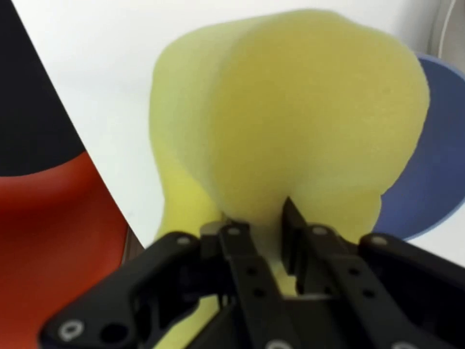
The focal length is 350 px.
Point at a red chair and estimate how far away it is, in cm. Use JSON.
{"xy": [23, 256], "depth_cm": 59.1}
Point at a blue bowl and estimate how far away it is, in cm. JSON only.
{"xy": [444, 155], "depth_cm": 27.8}
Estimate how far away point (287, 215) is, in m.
0.144
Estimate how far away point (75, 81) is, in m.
0.328
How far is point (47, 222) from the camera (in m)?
0.661
